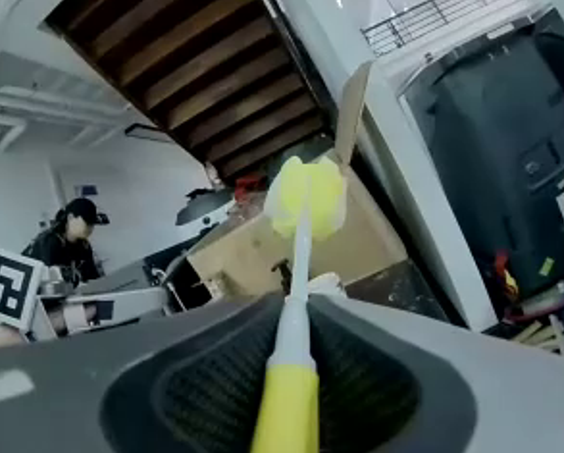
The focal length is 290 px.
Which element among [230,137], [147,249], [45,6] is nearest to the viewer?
[45,6]

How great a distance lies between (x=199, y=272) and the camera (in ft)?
2.78

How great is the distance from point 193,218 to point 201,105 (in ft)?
3.15

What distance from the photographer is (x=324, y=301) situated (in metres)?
0.11

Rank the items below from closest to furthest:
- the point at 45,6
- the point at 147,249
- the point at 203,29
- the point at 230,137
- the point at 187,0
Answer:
the point at 45,6 < the point at 187,0 < the point at 203,29 < the point at 230,137 < the point at 147,249

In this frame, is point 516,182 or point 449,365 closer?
point 449,365

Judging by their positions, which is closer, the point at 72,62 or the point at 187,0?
the point at 187,0

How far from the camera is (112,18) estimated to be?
1.41 meters

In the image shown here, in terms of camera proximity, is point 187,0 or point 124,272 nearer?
point 124,272

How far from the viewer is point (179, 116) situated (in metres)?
2.20

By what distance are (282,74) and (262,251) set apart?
6.041 ft

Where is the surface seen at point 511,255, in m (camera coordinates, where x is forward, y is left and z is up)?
(0.865, -0.786, -0.139)

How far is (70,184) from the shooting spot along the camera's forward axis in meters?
2.62

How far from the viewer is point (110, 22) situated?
1.44 metres

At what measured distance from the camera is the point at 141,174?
3579mm

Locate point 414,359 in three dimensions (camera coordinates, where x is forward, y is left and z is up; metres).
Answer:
(0.066, -0.031, -0.033)

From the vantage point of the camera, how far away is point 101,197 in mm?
2943

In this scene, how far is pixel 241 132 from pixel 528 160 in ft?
7.41

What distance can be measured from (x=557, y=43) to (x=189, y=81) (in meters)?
2.19

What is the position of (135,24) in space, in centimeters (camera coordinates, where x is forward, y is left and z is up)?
(143.3, 95.8, 121.8)

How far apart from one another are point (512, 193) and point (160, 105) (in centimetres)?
227.9

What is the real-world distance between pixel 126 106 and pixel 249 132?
1.37m

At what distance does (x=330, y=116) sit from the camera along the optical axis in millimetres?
2491
